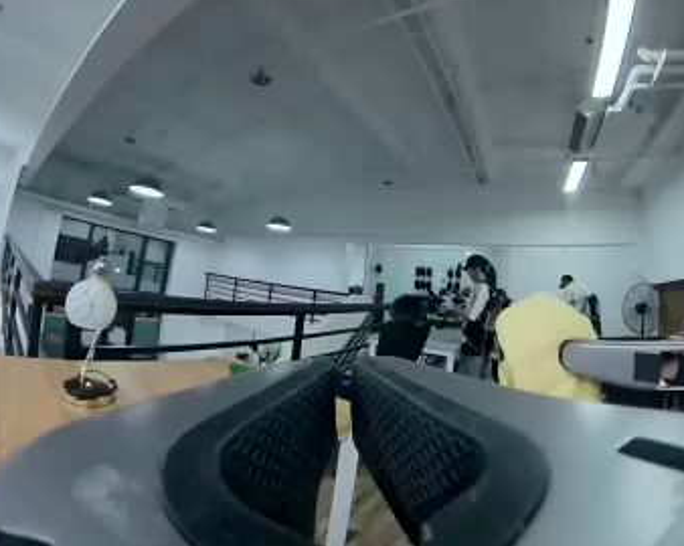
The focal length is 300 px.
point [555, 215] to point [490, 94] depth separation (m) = 1.88
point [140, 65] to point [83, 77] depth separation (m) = 1.52
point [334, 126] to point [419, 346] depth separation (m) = 2.24
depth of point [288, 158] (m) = 5.33
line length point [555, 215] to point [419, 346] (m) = 4.65
